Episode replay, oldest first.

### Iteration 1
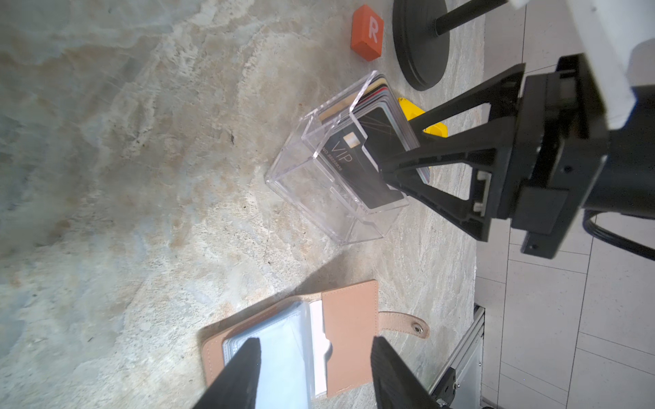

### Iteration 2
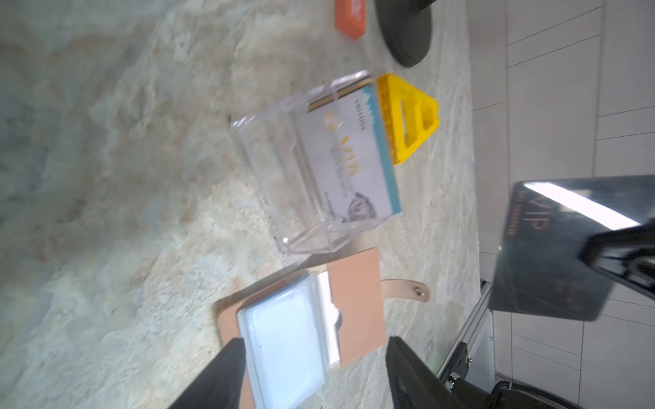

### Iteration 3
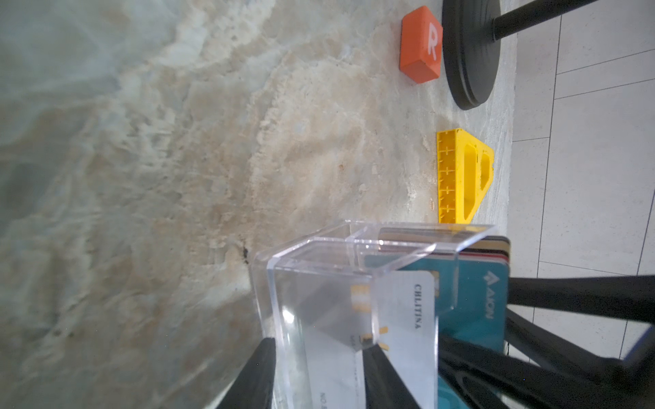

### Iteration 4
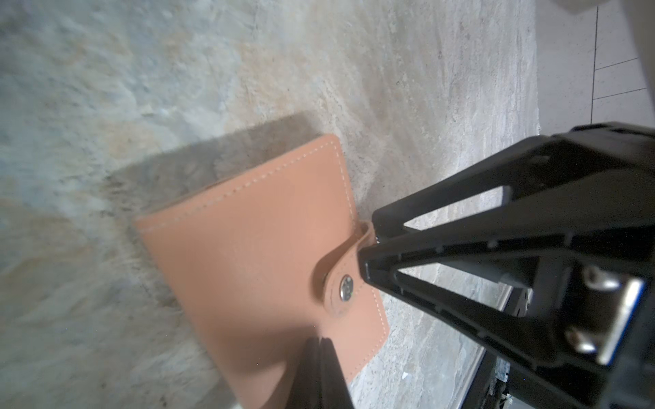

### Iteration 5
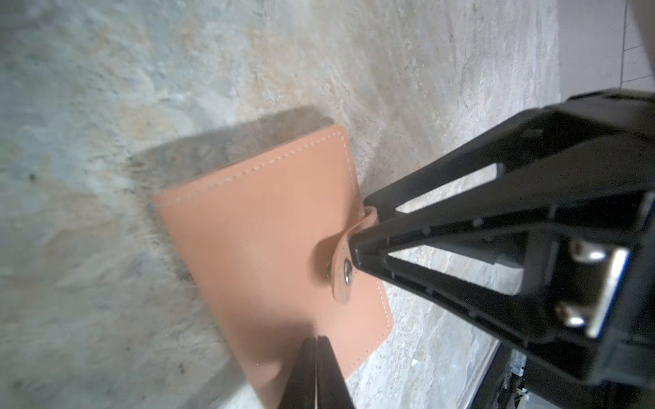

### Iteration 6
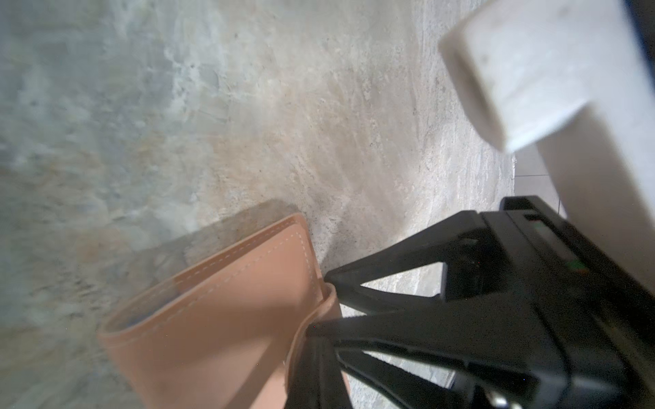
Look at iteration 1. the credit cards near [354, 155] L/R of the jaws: Right
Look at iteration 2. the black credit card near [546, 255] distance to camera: 152 mm
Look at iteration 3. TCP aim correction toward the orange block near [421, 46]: Right by 76 mm / up by 115 mm
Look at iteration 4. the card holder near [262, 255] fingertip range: 43 mm
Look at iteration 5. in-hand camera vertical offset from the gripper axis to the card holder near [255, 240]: Up by 41 mm
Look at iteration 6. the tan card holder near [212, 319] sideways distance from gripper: Left by 38 mm
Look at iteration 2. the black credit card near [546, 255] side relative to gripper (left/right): Right
